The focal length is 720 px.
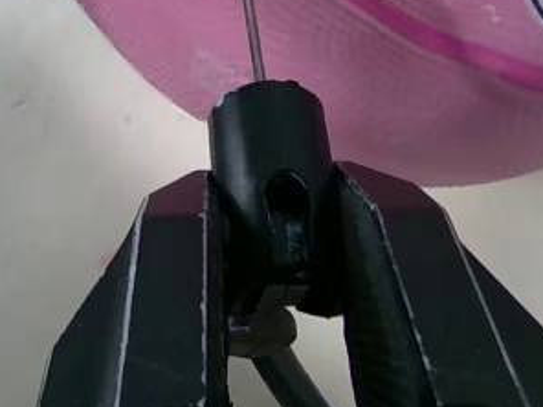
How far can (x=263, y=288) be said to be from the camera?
0.089 m

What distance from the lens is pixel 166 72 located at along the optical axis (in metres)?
0.175

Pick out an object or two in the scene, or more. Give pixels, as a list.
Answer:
- needle [250,28]

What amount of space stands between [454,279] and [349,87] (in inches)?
3.35

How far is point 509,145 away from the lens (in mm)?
149

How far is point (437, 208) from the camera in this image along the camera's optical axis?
81 millimetres

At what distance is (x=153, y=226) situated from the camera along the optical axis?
0.077 metres

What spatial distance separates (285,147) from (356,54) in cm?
5.9

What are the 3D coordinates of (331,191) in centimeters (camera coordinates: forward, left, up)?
(9.4, -0.7, 0.2)

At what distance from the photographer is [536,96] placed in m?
0.137

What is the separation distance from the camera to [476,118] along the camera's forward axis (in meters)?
0.145

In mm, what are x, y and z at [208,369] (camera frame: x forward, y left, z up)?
(62, 6, -14)

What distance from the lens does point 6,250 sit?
28.6cm

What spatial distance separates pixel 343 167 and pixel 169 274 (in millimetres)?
33
